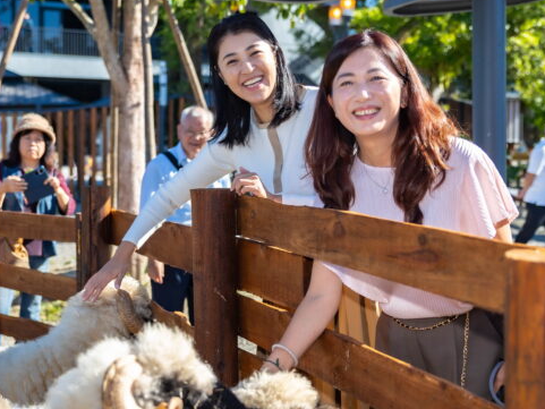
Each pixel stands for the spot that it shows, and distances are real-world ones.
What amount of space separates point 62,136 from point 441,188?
11.8m

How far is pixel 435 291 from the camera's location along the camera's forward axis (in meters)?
1.87

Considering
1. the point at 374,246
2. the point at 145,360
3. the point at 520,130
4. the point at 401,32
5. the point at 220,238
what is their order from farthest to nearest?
the point at 520,130
the point at 401,32
the point at 220,238
the point at 374,246
the point at 145,360

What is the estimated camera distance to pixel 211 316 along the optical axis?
9.91 ft

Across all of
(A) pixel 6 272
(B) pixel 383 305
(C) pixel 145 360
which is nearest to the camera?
(C) pixel 145 360

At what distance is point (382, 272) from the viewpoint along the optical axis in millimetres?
2072

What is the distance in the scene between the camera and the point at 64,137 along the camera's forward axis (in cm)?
1390

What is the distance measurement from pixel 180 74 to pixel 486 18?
1057 inches

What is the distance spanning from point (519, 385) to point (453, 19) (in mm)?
15129

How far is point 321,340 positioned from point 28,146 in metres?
3.69

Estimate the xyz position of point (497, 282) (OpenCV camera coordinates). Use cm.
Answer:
(46, 16, 168)

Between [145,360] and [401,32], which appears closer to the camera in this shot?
[145,360]

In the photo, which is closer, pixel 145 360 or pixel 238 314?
pixel 145 360

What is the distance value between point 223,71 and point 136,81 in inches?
196

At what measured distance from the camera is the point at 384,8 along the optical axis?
237 inches

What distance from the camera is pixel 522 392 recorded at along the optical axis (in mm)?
1523

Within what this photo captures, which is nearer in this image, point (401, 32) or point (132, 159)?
point (132, 159)

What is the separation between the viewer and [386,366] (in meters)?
2.19

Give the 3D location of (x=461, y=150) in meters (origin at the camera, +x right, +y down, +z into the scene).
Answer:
(0.54, -0.15, 2.36)

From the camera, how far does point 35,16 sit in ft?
116

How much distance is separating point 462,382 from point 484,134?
8.41 feet

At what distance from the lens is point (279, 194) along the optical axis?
3060mm

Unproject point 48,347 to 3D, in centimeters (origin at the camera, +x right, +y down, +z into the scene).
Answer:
(-94, 60, 343)
